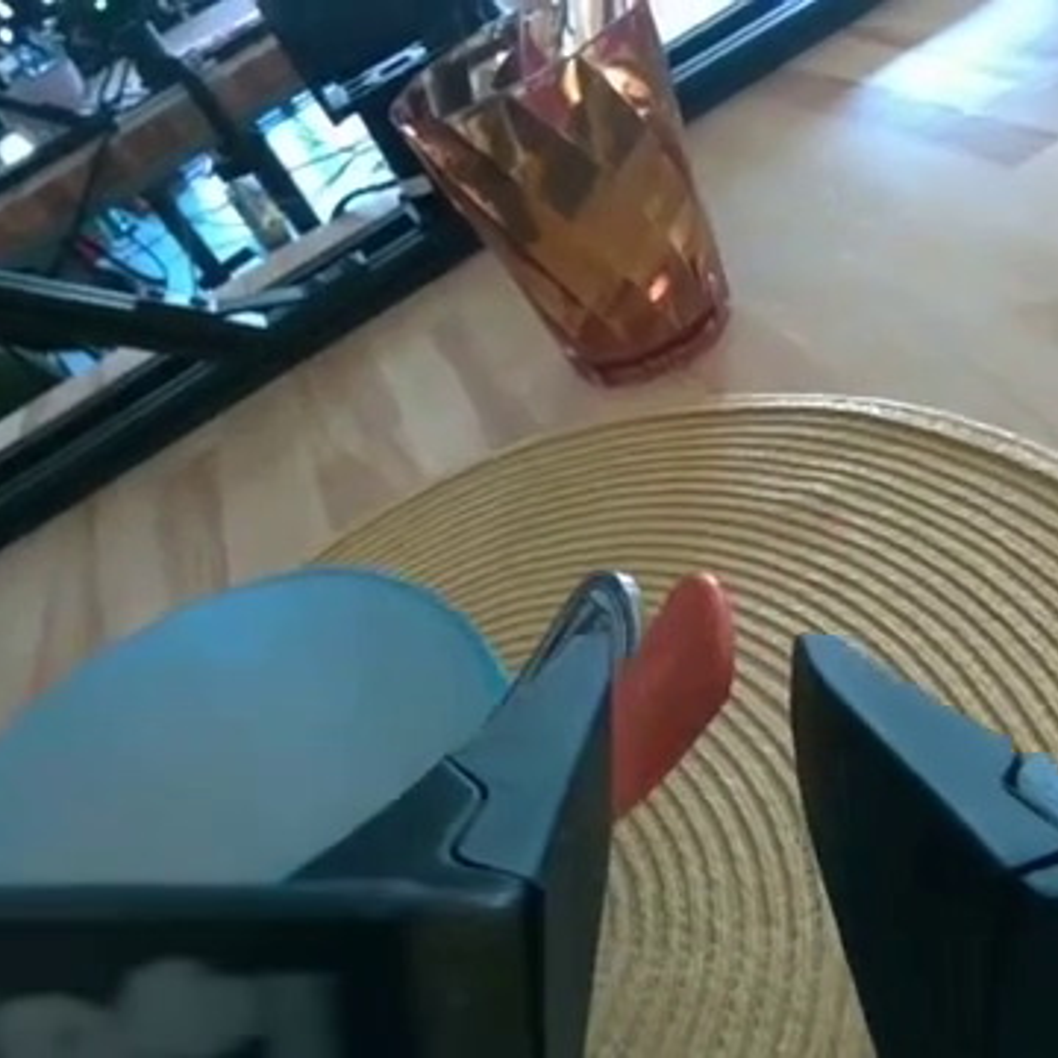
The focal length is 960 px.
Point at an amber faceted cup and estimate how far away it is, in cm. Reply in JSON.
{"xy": [539, 113], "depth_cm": 27.8}
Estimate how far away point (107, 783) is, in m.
0.220
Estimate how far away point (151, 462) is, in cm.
47.1
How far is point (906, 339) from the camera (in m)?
0.300
